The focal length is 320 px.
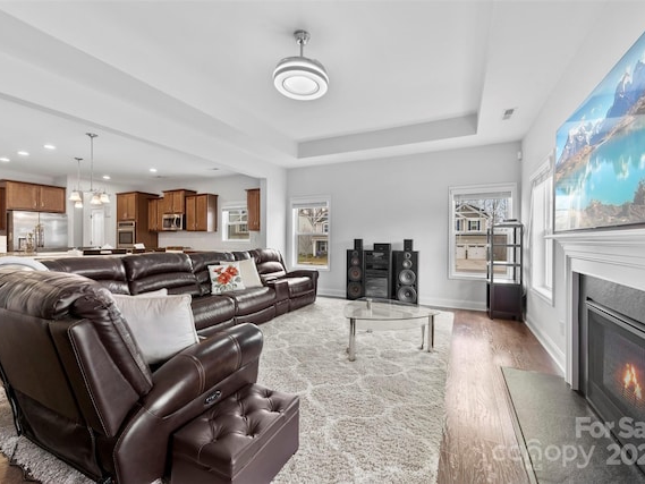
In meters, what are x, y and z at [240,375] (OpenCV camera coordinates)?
(-0.44, 0.73, 1.74)

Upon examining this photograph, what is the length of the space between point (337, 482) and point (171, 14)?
3313 mm

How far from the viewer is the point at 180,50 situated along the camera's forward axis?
298 cm

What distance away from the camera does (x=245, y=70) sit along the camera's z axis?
11.0 feet

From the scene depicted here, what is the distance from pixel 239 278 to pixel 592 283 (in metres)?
3.55

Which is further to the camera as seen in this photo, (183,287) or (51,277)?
(183,287)

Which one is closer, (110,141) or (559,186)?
(559,186)

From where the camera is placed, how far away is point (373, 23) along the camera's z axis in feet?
8.50

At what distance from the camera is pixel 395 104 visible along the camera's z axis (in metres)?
4.15

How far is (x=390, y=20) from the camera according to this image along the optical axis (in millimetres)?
2559

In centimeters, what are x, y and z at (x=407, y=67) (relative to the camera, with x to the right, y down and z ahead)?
(88, -180, 324)

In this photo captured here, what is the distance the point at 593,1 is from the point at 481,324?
341 centimetres

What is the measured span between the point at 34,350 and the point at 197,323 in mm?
1965

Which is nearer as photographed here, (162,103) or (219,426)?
(219,426)

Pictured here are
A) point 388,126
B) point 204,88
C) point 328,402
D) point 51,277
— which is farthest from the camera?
point 388,126

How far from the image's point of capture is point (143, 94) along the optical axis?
3571mm

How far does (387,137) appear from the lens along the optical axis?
505 cm

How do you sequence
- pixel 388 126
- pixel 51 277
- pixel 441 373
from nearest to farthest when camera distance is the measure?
pixel 51 277, pixel 441 373, pixel 388 126

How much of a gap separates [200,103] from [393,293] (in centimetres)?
401

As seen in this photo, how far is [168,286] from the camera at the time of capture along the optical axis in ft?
11.9

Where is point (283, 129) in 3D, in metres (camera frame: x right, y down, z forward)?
(-0.62, -1.83, 5.18)

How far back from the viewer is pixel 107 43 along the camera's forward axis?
2.80 m

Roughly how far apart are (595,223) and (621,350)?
778mm
